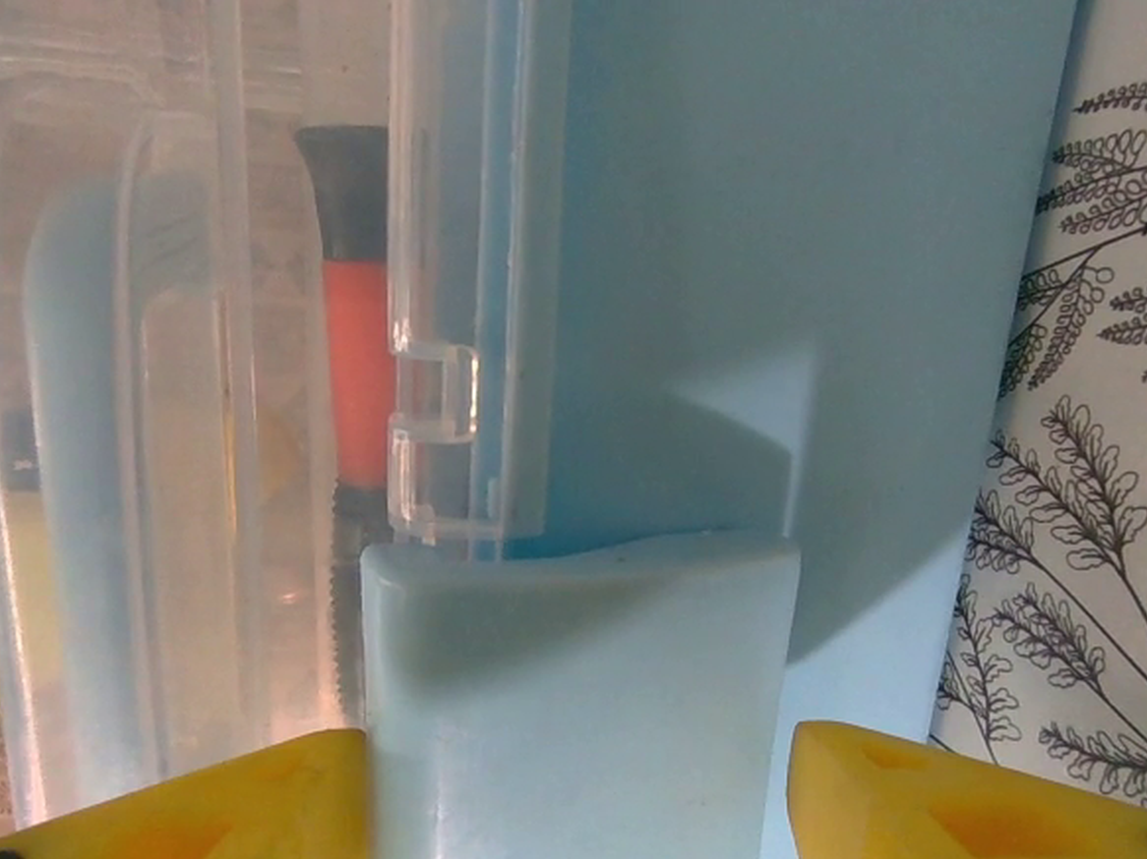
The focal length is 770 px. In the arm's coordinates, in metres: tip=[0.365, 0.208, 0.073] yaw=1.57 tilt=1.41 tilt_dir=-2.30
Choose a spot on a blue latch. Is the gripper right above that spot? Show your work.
Blue latch: at (577, 669)
Spot straight below the gripper: (726, 755)
Offset right in the picture ≈ 0.016 m (measured in the arm's xy plane; from this camera angle, the point appears left of the landing spot)
Offset up in the picture ≈ 0.010 m
Picture right, in the arm's axes = (cos(yaw), sin(yaw)) = (cos(1.57), sin(1.57)) = (0.001, 1.000)
Picture up, in the arm's axes = (-sin(yaw), cos(yaw)) = (-1.000, 0.001)
Move = offset right × picture right + offset up × picture up = 0.016 × (0.001, 1.000) + 0.010 × (-1.000, 0.001) = (-0.010, 0.016) m
New position = tip + move = (0.365, 0.208) + (-0.010, 0.016) = (0.355, 0.224) m
Distance to move = √((-0.010)² + 0.016²) = 0.019 m
Lined up (within 0.02 m)? 0.019 < 0.02, so yes
